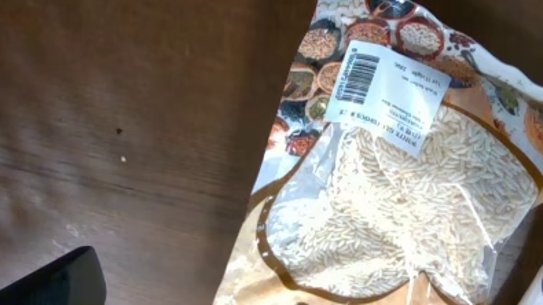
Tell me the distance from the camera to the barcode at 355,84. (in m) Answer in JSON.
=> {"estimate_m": 0.201}
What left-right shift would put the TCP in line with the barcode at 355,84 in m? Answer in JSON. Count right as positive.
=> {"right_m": 0.013}
